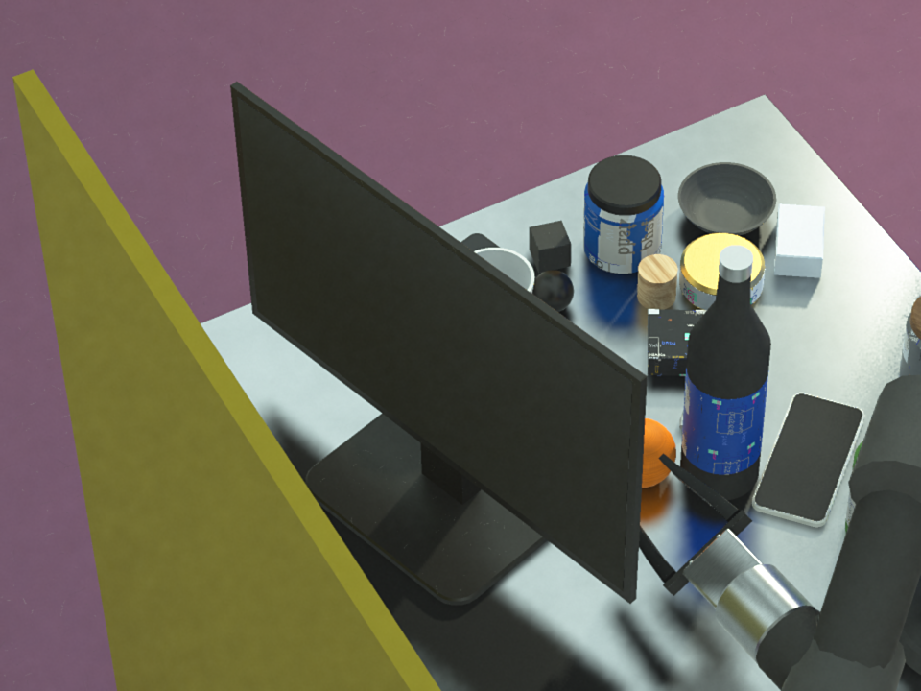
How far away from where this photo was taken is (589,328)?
3.090 metres

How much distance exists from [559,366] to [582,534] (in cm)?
20.8

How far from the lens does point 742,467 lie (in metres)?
2.913

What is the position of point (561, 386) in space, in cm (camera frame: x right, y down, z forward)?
(8.7, 3.5, 264.3)

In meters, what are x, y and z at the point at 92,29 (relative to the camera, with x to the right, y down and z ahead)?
(-0.526, -0.452, 4.417)

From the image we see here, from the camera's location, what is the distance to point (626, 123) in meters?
4.278

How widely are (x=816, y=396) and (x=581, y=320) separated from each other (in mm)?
252

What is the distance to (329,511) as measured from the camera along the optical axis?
293.6cm

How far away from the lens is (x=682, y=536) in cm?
291.7

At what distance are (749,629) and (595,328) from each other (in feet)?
1.600

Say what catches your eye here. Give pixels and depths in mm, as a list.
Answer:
- cube (550, 246): 3117 mm
- bowl (726, 198): 3200 mm

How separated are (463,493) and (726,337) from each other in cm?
30.9

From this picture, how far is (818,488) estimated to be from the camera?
294.2 cm

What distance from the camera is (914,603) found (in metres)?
2.819

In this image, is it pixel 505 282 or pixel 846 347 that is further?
pixel 846 347

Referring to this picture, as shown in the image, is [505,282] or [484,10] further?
[484,10]

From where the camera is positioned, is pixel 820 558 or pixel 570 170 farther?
pixel 570 170

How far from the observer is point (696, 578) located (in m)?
2.757
